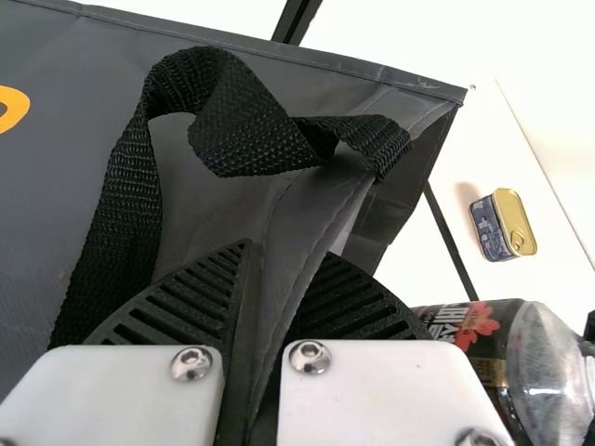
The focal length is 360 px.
- Which is further into the scene, pixel 530,292 or pixel 92,187?
= pixel 530,292
- Which is further into the scene, pixel 225,21 or pixel 453,143?
= pixel 453,143
- Can you estimate how far pixel 92,187 is from pixel 225,21? Use centimeters. Digits only.
= 26.3
- How far would I have to move to get from pixel 565,54 to pixel 453,143 in a straight line? Use centimeters. Digits only.
= 24.6
- What's the length of the vector from pixel 553,91 to pixel 530,292? Use centimeters. Digits only.
= 35.2
- Give me the range from the camera to pixel 553,91. Use centimeters. Digits only.
= 61.7
- Report the depth value at pixel 512,164. Use centimeters. Digits only.
= 62.3
